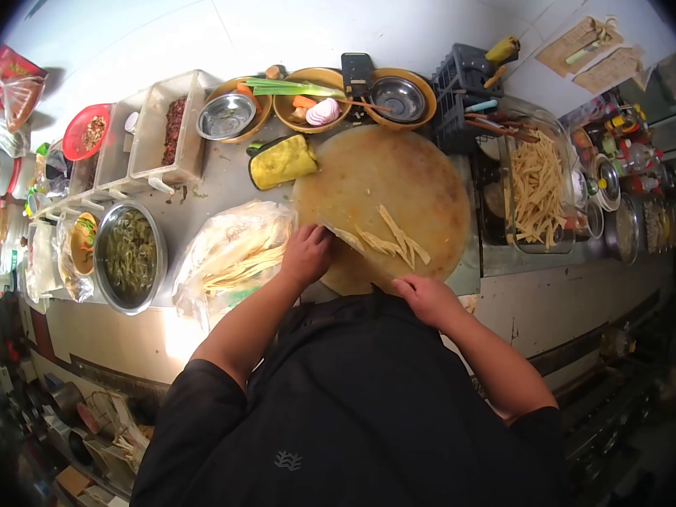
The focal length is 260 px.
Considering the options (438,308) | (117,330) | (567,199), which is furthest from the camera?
(117,330)

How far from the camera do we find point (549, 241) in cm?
49.5

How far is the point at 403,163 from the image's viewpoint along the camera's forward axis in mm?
581

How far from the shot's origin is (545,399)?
25.3 cm

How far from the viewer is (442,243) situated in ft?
1.92

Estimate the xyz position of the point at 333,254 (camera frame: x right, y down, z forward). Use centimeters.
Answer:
(-1.0, 0.2, 57.3)

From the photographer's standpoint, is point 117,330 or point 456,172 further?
point 117,330

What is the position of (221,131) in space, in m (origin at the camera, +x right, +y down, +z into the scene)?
(-0.286, -0.297, 0.542)

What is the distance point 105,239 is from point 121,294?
0.17 meters

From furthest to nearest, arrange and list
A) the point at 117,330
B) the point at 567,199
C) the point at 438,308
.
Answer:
the point at 117,330 > the point at 567,199 > the point at 438,308

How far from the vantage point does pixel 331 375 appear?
0.876 feet

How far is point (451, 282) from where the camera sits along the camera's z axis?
23.19 inches

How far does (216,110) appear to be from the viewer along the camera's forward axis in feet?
1.71

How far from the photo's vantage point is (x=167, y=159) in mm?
551

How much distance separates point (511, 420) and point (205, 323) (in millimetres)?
561

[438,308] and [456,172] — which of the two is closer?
[438,308]

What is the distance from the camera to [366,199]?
58.1 centimetres

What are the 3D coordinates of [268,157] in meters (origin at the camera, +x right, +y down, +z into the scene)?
(-0.162, -0.221, 0.557)

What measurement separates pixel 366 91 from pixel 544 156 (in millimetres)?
462

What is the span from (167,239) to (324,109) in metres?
0.52

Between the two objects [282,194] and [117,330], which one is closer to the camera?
[282,194]

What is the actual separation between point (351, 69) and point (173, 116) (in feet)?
1.61

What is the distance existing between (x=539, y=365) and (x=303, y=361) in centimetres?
216.4
